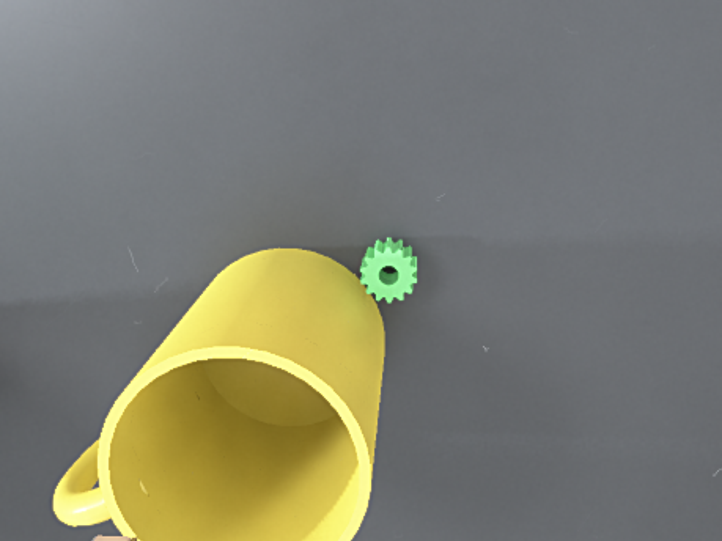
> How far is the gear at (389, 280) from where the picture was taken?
0.33 m
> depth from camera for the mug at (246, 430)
0.34 m
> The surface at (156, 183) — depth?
0.34 m
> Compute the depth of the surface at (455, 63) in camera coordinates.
0.32 m
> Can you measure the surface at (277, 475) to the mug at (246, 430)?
0.03 m
